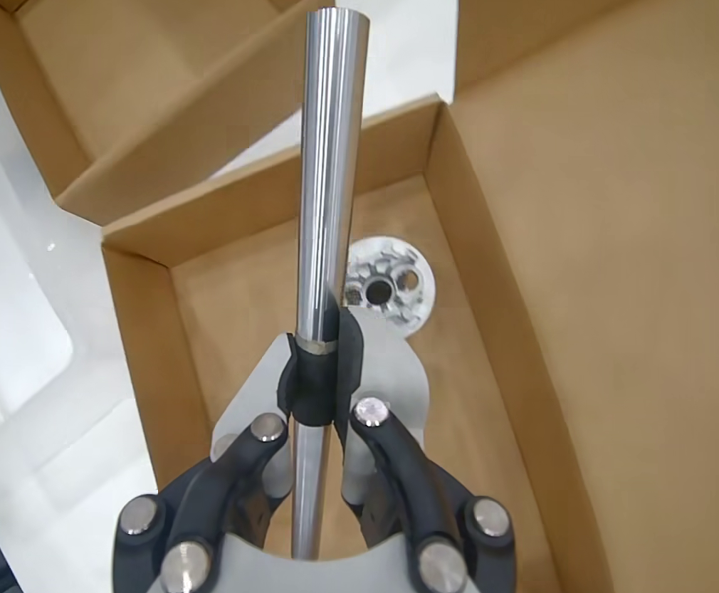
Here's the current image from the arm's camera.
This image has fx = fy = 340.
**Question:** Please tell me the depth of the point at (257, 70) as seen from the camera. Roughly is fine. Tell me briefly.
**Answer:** Depth: 21cm.

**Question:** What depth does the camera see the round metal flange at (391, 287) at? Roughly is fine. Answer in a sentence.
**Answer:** I'd say 18cm.

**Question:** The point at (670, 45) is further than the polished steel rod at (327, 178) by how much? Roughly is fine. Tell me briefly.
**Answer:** Roughly 3cm farther from the camera.

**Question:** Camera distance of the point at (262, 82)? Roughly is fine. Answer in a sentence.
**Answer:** Its depth is about 22cm.

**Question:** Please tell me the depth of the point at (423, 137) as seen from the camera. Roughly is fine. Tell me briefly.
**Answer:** 21cm or so.

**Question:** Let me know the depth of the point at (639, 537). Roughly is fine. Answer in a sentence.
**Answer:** It's 13cm away.

